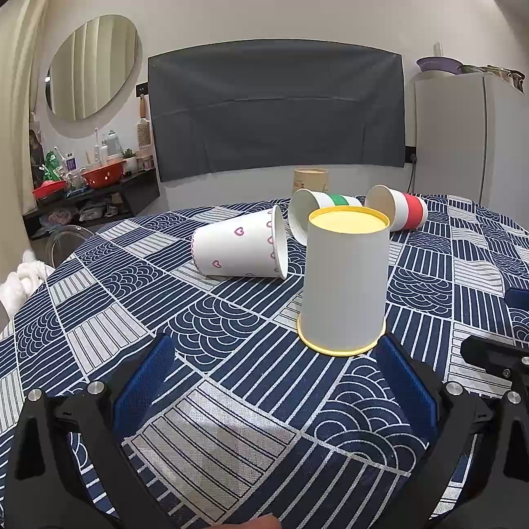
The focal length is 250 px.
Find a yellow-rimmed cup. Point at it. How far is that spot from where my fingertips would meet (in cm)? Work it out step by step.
Where the fingertips would meet: at (271, 330), depth ≈ 13.1 cm
Yellow-rimmed cup: at (341, 320), depth ≈ 15.6 cm
Ahead = object depth - fingertip depth = 15.6 - 13.1 = 2.5 cm
Right of the fingertips ≈ 4.5 cm
Down from the fingertips ≈ 0.1 cm
Distance = √(ahead² + right² + down²) = √(2.5² + 4.5² + 0.1²) = 5.1 cm
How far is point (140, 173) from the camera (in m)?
0.851
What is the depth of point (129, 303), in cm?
22.8
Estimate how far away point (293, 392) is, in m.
0.143
